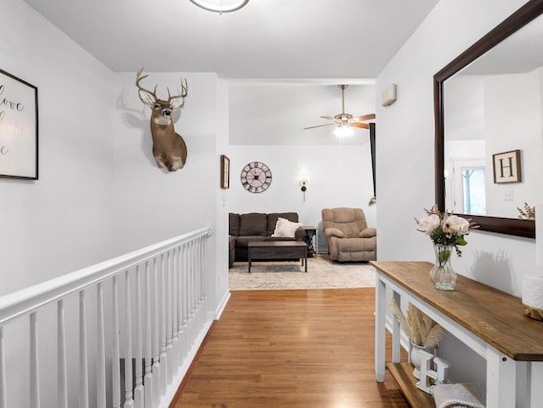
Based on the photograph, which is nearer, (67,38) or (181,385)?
(181,385)

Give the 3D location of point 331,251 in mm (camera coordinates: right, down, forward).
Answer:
(1136, 905, 5849)

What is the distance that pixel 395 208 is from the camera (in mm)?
2749

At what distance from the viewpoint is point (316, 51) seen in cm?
264

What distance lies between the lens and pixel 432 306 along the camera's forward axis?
4.26ft

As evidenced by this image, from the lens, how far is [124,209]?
3.09 m

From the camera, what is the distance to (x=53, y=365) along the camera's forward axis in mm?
2245

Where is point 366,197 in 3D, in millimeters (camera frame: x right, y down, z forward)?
(2206, -153, 7155)

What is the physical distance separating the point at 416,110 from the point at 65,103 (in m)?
2.69

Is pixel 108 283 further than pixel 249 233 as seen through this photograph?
No

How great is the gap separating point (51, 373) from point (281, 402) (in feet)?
5.54

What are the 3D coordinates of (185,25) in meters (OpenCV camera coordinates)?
(-0.62, -1.29, 2.23)

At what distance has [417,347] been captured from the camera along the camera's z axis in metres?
1.83

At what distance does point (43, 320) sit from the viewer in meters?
2.14

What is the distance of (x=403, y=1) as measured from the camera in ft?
6.48

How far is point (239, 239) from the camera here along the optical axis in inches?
233

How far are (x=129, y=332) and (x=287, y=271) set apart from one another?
12.6 ft

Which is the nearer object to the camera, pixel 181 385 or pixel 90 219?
pixel 181 385

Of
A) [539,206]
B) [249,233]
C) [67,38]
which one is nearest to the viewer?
[539,206]

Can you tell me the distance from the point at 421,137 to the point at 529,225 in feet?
3.65

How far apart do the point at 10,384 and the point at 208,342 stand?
1289 mm

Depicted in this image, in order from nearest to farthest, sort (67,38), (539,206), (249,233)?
1. (539,206)
2. (67,38)
3. (249,233)

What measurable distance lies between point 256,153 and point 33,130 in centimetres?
530
